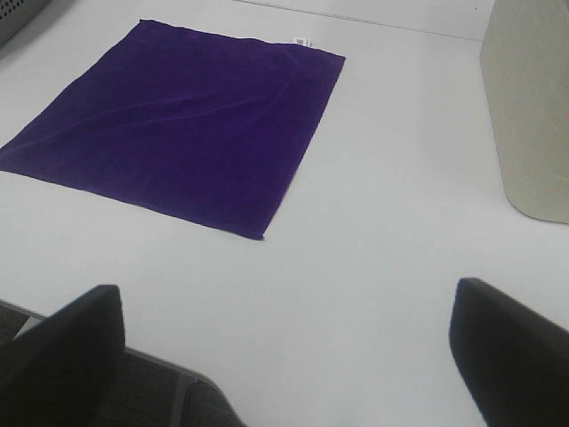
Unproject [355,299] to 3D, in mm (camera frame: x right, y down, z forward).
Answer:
(62, 89, 393)

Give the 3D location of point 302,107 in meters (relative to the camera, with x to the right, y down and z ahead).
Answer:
(0.023, -0.114, 0.559)

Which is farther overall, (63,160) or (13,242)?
(63,160)

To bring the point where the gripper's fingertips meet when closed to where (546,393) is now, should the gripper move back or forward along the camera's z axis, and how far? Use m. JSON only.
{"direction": "back", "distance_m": 0.039}

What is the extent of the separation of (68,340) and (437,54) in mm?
643

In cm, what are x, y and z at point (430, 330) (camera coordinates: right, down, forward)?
(12.2, 11.1, 37.5)

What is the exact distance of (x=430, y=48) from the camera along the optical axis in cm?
64.2

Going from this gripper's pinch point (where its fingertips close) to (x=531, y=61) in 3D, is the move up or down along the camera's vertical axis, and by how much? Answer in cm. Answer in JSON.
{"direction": "up", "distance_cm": 15.7}

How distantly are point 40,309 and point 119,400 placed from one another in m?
0.113

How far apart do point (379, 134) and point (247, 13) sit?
0.323 metres

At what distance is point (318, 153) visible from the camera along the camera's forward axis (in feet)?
1.667

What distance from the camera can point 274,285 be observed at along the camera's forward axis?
40.1cm

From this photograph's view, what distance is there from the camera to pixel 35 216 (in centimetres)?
44.9

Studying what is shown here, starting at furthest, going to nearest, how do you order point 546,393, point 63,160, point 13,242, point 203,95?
1. point 203,95
2. point 63,160
3. point 13,242
4. point 546,393

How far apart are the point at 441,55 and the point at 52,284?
55.9cm

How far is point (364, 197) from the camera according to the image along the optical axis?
1.534 feet

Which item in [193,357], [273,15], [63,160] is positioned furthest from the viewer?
[273,15]

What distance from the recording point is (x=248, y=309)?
1.268 feet

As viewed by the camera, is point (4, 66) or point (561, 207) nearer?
point (561, 207)

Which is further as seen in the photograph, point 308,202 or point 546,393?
point 308,202

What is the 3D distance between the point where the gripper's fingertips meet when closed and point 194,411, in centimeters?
25.8

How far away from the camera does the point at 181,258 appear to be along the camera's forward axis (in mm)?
419

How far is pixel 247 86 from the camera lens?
58.4cm

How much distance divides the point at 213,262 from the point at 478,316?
1.087 feet

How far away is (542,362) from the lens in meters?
0.083

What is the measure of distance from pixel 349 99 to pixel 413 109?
3.17 inches

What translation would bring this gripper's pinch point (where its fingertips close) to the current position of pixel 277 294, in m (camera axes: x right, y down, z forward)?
(-0.006, 0.054, 0.275)
